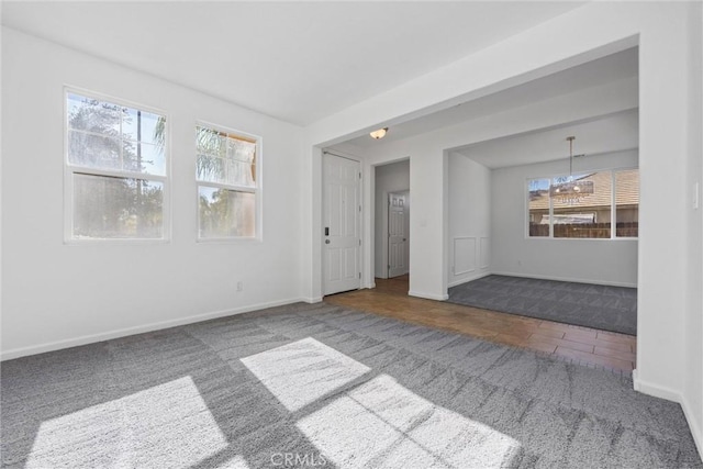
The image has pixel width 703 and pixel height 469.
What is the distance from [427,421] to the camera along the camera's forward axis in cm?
164

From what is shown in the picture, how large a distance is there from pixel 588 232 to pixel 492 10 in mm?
5877

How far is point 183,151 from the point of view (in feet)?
10.9

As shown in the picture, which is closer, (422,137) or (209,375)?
(209,375)

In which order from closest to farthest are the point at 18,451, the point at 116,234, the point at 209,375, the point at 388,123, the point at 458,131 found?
the point at 18,451, the point at 209,375, the point at 116,234, the point at 388,123, the point at 458,131

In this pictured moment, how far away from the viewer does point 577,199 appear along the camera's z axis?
639 cm

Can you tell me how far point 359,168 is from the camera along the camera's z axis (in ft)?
18.2

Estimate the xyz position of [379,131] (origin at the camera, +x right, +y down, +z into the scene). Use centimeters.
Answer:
(38, -139, 398)

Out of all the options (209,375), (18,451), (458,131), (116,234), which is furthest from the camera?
(458,131)

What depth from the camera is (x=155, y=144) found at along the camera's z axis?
125 inches

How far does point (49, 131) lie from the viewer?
2547 millimetres

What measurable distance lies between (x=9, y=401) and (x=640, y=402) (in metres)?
3.89

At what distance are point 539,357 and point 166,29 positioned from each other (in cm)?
410

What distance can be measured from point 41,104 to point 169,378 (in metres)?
2.55

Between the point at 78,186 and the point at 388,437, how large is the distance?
3.32 metres

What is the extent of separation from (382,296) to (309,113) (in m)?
3.05

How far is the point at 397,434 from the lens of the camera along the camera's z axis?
1.54 m

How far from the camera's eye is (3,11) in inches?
86.0

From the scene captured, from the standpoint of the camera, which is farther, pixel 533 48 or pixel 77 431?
pixel 533 48

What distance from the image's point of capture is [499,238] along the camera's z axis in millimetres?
7312

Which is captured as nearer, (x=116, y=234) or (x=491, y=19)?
(x=491, y=19)

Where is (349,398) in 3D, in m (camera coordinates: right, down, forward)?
(-0.01, 1.04, 1.87)

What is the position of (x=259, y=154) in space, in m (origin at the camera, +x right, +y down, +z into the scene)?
(-1.26, -1.10, 4.04)
